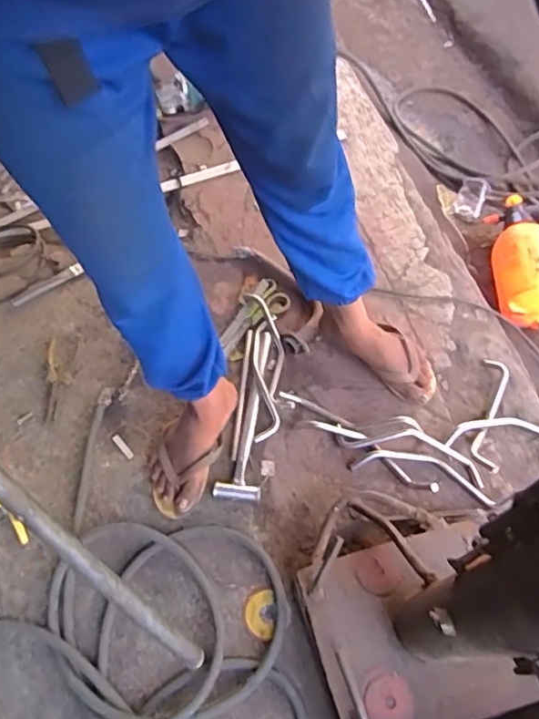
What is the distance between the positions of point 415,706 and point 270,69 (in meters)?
0.752

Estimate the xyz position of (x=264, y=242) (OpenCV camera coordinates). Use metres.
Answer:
(-0.011, -0.243, 1.245)

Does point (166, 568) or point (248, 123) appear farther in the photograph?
point (166, 568)

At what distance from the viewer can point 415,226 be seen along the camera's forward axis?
1.228 metres

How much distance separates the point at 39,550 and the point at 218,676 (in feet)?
1.121

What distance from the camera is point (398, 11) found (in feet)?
5.848

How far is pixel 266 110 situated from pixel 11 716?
83.8 cm

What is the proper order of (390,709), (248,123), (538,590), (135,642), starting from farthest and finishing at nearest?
1. (135,642)
2. (390,709)
3. (248,123)
4. (538,590)

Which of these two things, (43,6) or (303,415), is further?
(303,415)

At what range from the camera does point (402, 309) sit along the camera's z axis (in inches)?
44.24

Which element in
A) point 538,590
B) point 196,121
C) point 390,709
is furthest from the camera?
point 196,121

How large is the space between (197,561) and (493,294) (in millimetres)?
826

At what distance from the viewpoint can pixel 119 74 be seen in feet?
1.700

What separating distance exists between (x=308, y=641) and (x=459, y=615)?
1.158 feet

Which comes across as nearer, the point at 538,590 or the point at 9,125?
the point at 538,590

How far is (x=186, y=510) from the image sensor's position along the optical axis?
0.921m

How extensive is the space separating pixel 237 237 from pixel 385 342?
42.3 cm

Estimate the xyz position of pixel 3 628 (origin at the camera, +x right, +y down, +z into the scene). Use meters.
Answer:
(-0.392, 0.395, 0.831)

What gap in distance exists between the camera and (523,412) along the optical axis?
100.3cm

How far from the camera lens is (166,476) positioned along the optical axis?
3.082 feet

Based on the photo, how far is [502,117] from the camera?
156.8 centimetres

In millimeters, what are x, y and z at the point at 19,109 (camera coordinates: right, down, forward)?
(-209, -207, 497)

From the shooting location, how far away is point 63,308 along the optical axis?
1146 mm
